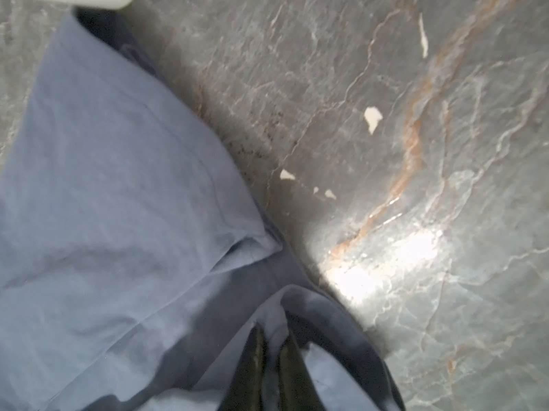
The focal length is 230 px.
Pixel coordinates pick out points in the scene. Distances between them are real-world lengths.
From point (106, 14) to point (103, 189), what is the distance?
87 mm

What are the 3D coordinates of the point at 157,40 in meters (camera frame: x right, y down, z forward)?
(-0.059, -0.079, 0.117)

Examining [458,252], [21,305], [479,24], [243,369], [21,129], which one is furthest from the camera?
[21,305]

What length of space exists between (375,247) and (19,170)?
227 mm

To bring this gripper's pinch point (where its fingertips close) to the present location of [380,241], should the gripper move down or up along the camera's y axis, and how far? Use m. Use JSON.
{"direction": "up", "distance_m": 0.032}

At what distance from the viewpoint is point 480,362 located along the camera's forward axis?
0.127m

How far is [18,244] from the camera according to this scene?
0.162 meters

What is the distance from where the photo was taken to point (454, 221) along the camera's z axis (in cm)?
11.1

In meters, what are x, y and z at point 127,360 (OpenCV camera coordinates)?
(-0.105, 0.103, 0.164)

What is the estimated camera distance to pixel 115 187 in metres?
0.134

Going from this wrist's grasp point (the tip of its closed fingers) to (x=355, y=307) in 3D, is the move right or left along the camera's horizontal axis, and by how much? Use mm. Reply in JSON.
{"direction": "right", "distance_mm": 48}

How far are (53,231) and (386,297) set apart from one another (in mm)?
210

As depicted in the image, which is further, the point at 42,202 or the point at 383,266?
the point at 42,202

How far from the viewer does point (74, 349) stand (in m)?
0.172

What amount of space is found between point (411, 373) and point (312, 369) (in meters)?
0.064

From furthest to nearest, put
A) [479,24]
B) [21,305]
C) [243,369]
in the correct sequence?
1. [21,305]
2. [479,24]
3. [243,369]

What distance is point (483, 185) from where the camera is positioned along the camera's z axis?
0.105m

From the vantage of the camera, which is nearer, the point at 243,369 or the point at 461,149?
the point at 243,369

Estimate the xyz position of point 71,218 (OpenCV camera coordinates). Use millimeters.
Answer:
(-128, 7, 145)

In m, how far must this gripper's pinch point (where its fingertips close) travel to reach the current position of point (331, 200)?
0.066

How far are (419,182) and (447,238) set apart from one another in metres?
0.031

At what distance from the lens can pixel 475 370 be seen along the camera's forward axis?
0.422ft

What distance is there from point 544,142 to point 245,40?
5.35 inches

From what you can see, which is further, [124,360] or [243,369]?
[124,360]

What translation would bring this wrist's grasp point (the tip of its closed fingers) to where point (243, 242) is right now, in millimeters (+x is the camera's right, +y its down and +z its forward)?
(-17, -30, 39)

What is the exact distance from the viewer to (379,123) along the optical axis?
10.7cm

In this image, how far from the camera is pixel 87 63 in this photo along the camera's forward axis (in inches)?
4.87
